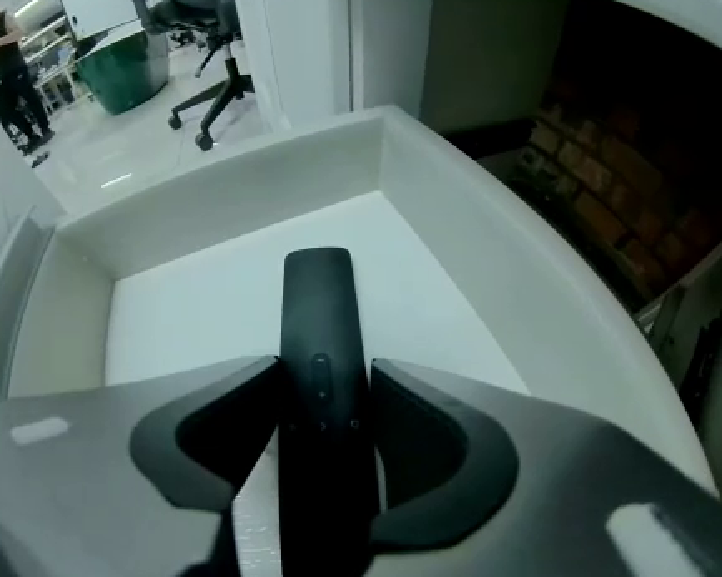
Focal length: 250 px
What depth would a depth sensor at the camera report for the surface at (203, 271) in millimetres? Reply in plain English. The camera is 135mm from the surface at (203, 271).
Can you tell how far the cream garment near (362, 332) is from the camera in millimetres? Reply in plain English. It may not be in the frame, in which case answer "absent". absent
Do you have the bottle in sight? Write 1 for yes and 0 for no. 0
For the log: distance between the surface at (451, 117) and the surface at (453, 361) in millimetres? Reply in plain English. Somewhere around 195mm.
